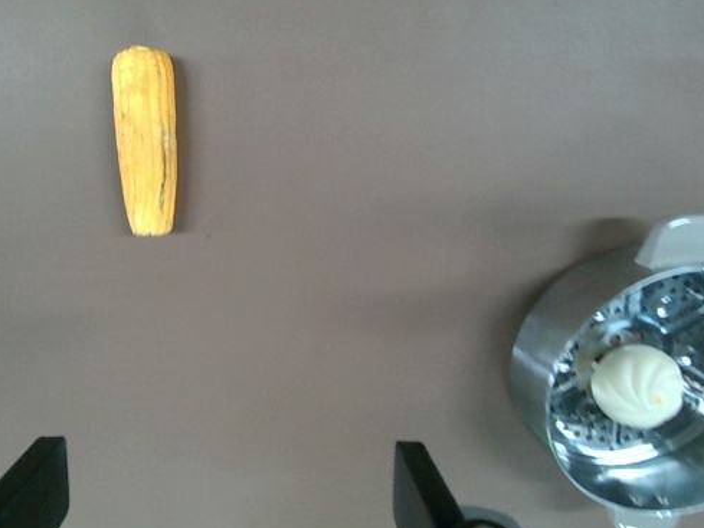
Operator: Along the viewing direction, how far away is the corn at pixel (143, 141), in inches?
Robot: 18
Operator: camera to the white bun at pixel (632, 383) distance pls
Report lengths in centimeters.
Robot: 51
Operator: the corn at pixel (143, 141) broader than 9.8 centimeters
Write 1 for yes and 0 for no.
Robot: 0
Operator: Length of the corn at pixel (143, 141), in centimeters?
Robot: 15
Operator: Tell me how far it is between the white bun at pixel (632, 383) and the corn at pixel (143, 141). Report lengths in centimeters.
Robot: 49
